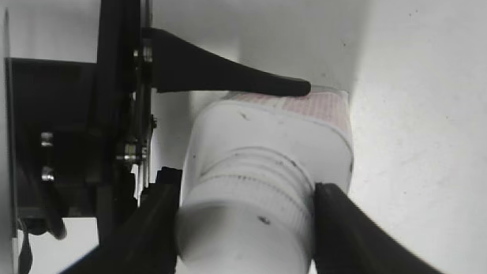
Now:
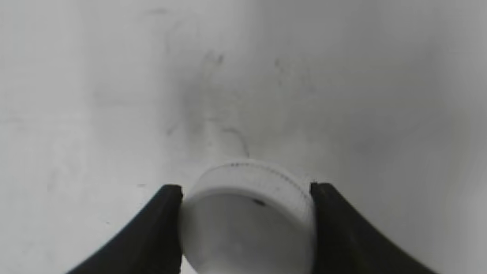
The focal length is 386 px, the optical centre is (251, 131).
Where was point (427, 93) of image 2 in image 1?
out of view
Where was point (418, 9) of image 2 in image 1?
out of view
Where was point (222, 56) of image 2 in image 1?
out of view
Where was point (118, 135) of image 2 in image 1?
out of view
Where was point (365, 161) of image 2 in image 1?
out of view
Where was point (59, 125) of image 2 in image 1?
out of view
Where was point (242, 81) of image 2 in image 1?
out of view
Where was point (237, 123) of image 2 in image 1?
out of view
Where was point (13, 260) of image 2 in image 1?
out of view
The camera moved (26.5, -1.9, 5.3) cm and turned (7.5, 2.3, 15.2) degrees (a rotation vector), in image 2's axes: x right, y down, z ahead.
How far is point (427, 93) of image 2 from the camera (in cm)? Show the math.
In image 1: out of view, so can't triangulate
Depth by eye ≈ 12.8 cm
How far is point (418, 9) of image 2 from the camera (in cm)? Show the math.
In image 1: out of view, so can't triangulate
Depth by eye ≈ 12.3 cm
